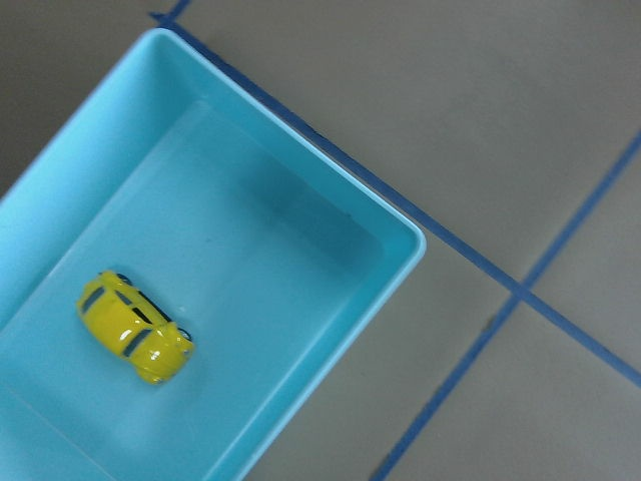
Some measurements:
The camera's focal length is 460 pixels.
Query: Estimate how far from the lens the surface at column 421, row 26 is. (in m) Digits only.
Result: 0.427
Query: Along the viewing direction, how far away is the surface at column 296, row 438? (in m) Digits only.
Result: 0.403
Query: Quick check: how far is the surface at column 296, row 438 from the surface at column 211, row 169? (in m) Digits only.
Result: 0.249
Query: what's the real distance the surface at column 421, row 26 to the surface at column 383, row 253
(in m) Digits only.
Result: 0.213
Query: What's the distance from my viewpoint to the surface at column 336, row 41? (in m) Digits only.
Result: 0.428
